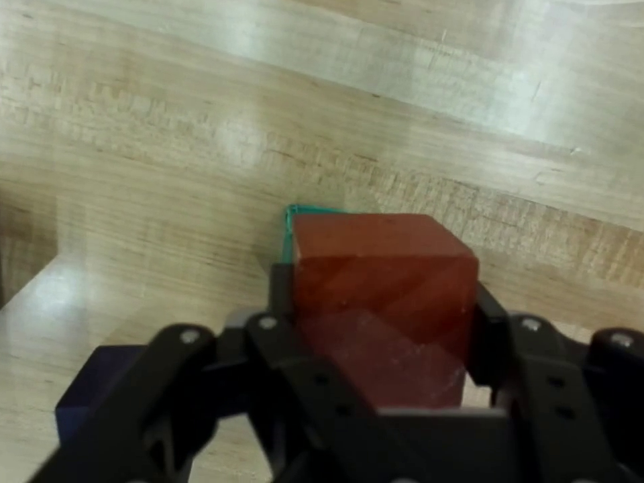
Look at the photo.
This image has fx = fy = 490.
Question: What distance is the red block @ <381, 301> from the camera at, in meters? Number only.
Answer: 0.138

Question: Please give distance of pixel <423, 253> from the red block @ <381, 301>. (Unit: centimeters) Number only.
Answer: 1.7

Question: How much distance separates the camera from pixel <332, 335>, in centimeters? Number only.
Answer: 13.9

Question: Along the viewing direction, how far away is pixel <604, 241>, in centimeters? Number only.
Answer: 24.3

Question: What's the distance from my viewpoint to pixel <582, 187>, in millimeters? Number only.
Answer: 234

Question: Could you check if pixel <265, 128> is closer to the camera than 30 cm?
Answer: yes

